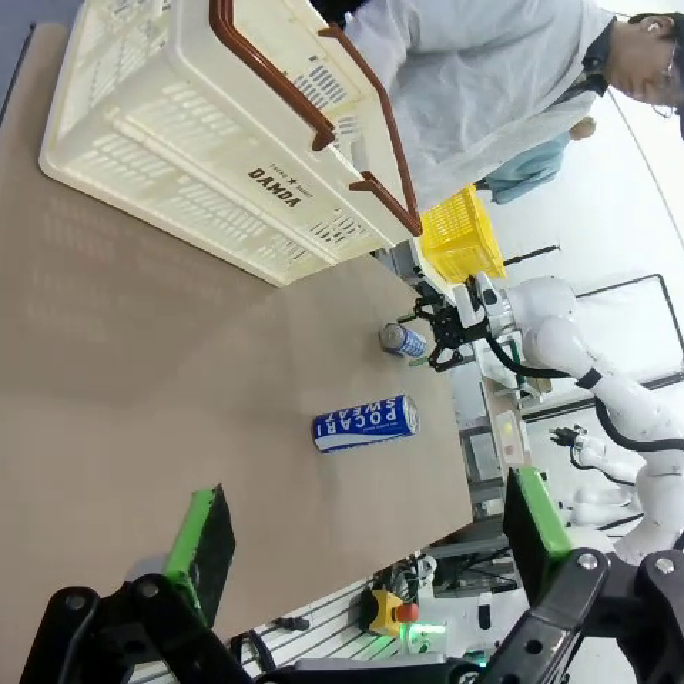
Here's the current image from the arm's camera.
Input: Which is further into the scene, the basket located at (228, 121) or the can located at (389, 419)?
a) the can
b) the basket
Output: a
Input: Jaw opening for the can located at (389, 419)?
a) 27 millimeters
b) 48 millimeters
Output: b
Input: How long is the can located at (389, 419), as best you can tell?
a) 137 millimeters
b) 298 millimeters
c) 649 millimeters
Output: a
